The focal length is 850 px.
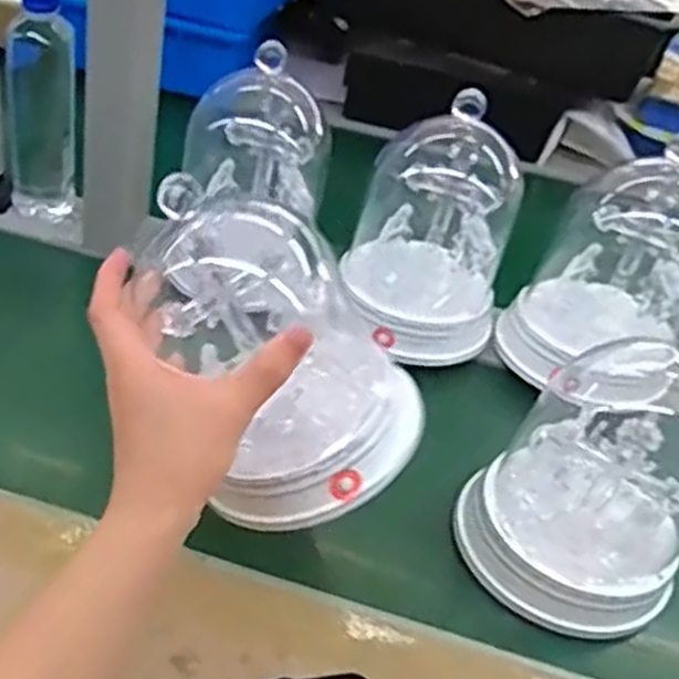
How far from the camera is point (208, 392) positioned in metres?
0.45

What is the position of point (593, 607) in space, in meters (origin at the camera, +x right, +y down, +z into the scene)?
(0.171, 0.187, 0.609)

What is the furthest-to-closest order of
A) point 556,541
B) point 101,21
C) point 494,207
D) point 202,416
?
point 494,207
point 101,21
point 556,541
point 202,416

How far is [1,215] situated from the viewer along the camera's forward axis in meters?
0.84

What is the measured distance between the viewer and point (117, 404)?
1.494ft

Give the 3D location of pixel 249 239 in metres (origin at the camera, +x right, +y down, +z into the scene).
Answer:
(-0.058, -0.061, 0.542)

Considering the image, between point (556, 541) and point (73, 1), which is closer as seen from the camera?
point (556, 541)

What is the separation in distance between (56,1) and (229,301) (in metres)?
0.38

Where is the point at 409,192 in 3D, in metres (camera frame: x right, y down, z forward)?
(0.057, -0.126, 0.800)

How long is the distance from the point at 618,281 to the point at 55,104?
0.54 m

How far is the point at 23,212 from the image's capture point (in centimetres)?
84.3

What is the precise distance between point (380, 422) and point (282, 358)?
9.8 centimetres

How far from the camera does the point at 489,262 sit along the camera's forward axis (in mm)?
789

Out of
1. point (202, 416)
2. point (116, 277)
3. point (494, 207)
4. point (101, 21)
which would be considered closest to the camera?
point (202, 416)

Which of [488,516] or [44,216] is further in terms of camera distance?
[44,216]

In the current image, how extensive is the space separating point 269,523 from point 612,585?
0.25 m

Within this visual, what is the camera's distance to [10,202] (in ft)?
2.74

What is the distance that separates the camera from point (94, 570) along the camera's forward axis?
400 mm

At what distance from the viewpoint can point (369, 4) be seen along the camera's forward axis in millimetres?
1244

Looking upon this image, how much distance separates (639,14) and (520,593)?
0.69 meters

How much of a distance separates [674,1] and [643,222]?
401mm

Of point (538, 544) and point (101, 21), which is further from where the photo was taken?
point (101, 21)

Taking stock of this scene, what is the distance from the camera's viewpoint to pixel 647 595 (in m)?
0.62
